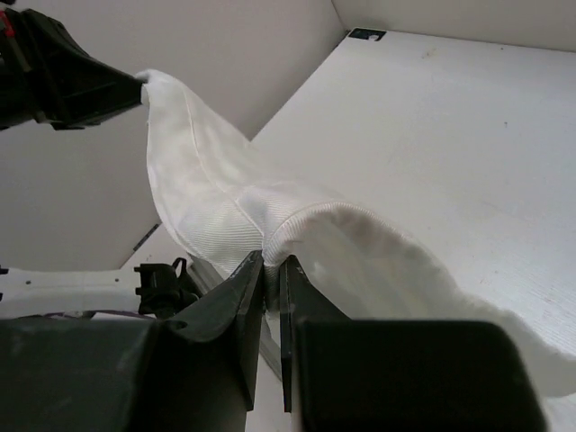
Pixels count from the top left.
### So is point x=243, y=364 further from the camera than 10 centimeters, would you say? Format: JSON
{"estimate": false}

### Judging by depth only, is point x=22, y=376 nearer to the viewer than point x=17, y=250? Format: JSON
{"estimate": true}

### Compute the depth of point x=436, y=190 in camera coordinates. Give it in centimetres. Round it. Format: JSON
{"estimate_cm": 57}

### Estimate how far from the lens point x=49, y=257 is. Give it in centimetres. Round it. Format: JSON
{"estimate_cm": 76}

### what is distance of point x=403, y=162 to the camera
Give it in centimetres. Round it. Format: JSON
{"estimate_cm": 63}

### How much distance lies between point x=49, y=257 and point x=461, y=100, point to point? Give it in centimetres. Round it. Format: JSON
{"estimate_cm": 89}

